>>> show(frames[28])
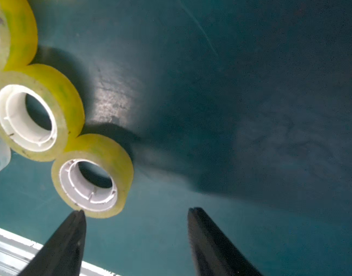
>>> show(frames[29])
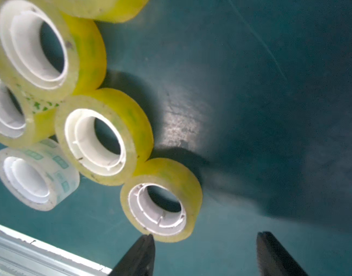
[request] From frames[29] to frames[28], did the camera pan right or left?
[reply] right
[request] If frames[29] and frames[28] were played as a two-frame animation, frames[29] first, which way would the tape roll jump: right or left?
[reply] left
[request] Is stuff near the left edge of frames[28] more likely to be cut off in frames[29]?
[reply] no
